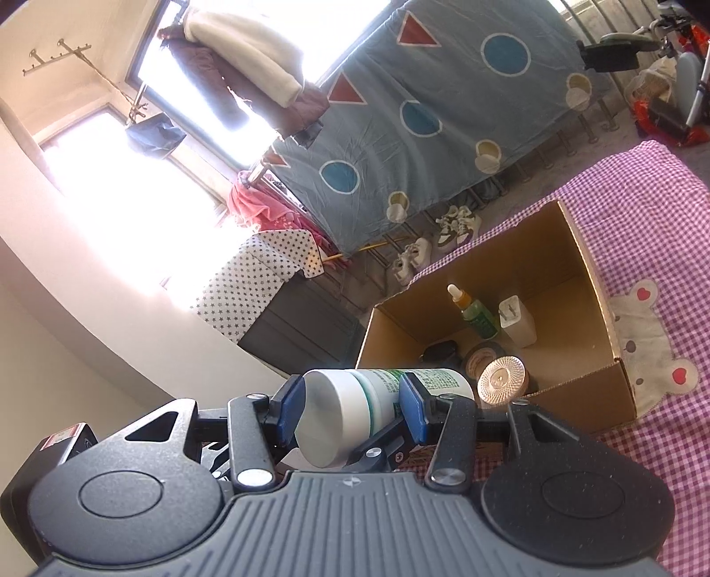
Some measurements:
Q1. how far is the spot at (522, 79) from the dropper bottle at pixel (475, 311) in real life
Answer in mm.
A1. roughly 1271mm

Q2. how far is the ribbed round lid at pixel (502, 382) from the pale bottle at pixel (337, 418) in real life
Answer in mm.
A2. roughly 234mm

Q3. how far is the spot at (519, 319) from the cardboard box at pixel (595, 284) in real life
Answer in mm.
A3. roughly 130mm

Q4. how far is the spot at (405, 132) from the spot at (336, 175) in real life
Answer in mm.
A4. roughly 447mm

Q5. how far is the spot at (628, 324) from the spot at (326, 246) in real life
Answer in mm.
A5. roughly 1831mm

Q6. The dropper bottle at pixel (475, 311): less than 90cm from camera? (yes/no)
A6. yes

